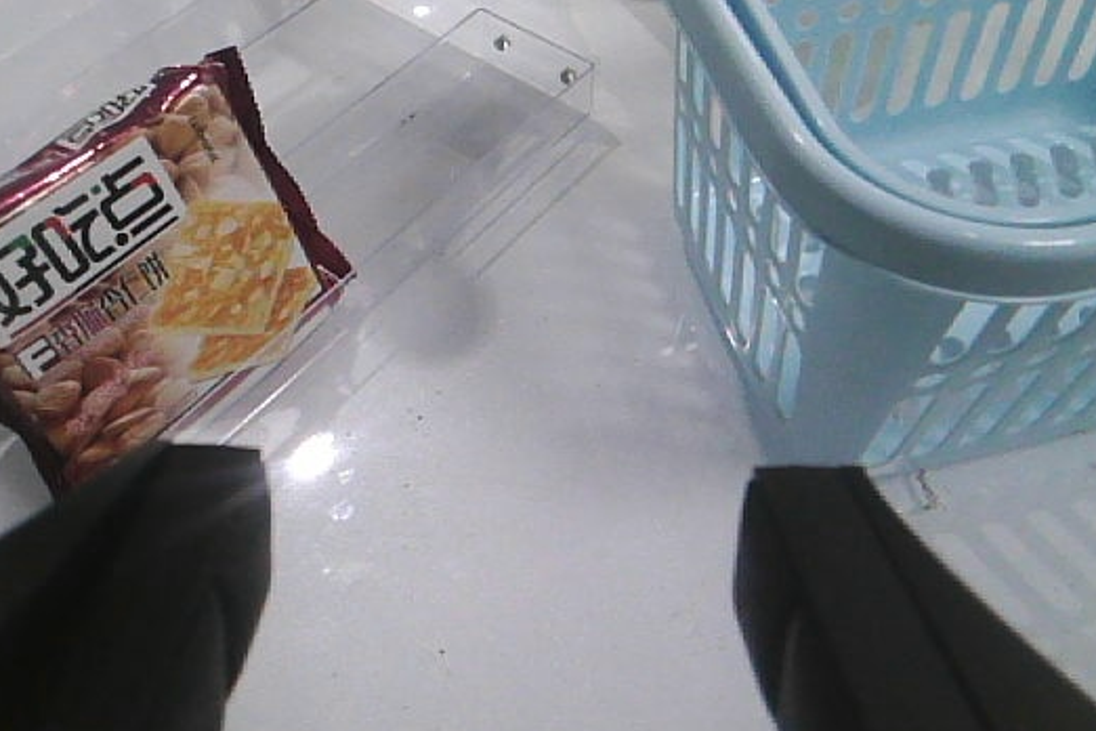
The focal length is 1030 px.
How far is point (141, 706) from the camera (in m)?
0.075
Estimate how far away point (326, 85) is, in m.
0.567
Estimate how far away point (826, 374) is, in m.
0.346
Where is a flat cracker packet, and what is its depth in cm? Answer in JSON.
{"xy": [120, 280], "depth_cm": 36.7}
